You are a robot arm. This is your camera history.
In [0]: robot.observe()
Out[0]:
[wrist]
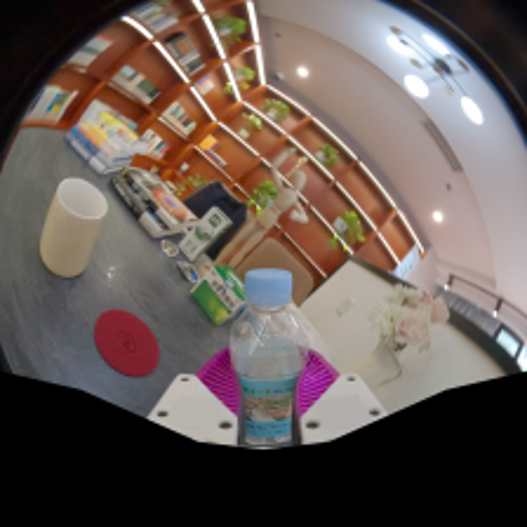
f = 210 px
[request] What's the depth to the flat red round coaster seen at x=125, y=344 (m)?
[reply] 0.2 meters
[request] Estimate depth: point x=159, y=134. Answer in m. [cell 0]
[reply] 1.7 meters
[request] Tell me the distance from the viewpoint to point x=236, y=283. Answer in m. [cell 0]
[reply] 0.4 meters
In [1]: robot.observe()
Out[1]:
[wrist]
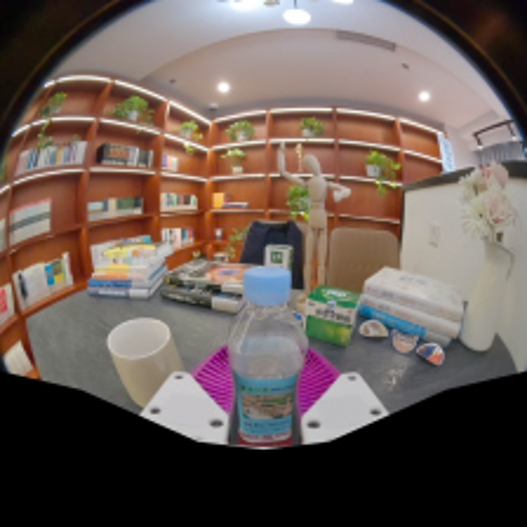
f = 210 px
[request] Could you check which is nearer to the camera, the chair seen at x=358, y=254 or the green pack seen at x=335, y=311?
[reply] the green pack
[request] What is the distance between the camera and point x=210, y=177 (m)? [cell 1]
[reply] 2.4 meters
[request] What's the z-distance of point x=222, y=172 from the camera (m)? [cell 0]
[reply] 2.3 meters
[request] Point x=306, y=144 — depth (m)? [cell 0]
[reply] 2.2 meters
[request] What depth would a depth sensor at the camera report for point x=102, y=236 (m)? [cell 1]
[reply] 1.3 meters
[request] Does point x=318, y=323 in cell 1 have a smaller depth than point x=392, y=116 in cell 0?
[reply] yes
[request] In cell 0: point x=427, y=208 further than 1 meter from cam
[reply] yes
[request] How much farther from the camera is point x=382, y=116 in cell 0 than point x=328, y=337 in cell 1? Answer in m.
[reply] 1.0 meters
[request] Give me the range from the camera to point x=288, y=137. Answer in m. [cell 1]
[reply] 2.0 meters
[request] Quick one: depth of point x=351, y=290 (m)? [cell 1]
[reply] 0.9 meters
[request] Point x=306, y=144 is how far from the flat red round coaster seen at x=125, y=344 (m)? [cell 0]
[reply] 2.6 meters
